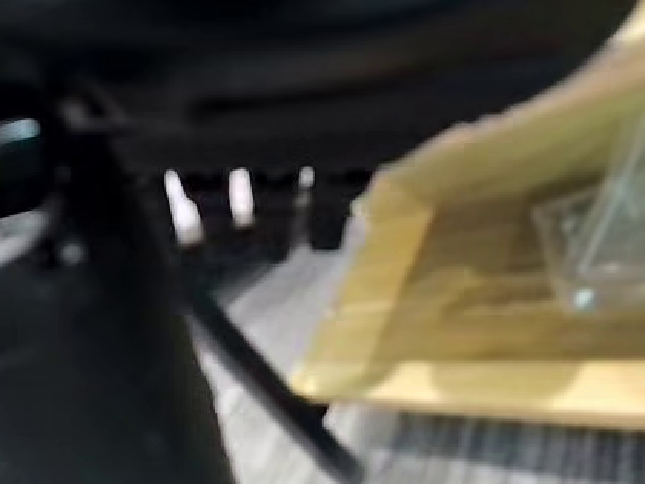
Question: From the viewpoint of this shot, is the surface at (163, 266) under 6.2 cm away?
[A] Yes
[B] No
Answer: B

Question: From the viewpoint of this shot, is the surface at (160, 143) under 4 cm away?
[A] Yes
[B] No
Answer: B

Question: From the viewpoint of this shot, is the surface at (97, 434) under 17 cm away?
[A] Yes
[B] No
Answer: A

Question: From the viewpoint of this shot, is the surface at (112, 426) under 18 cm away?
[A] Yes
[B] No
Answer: A

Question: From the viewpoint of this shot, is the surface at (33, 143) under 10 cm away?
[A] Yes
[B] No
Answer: A

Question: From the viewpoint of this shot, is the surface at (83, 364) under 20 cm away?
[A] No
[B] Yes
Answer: B

